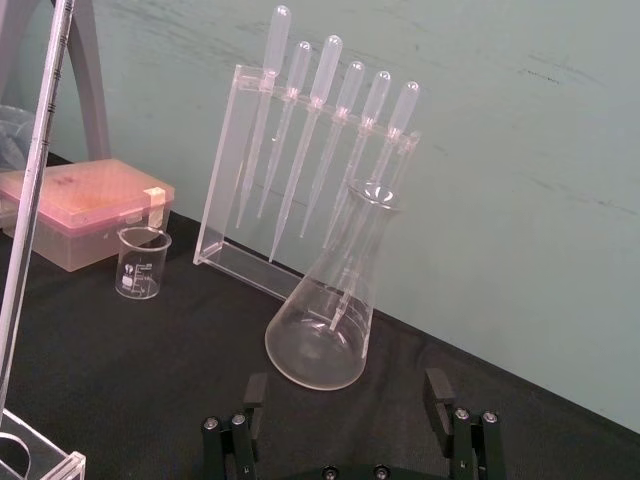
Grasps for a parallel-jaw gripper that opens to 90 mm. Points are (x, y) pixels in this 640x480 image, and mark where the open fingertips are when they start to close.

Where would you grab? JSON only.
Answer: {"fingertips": [[101, 263], [179, 270]]}

